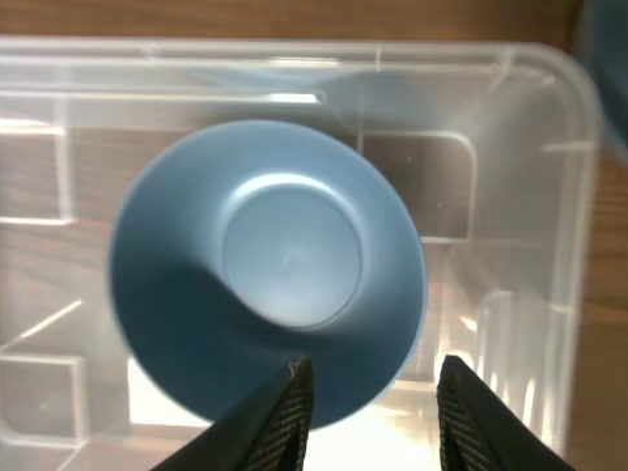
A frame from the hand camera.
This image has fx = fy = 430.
Q: How far should you strafe to line up with the grey bowl located at (267,267) in meters?
A: Left by 0.071 m.
Q: In the direction the gripper is pointing, how far off is the grey bowl located at (267,267) in meters?
A: 0.180 m.
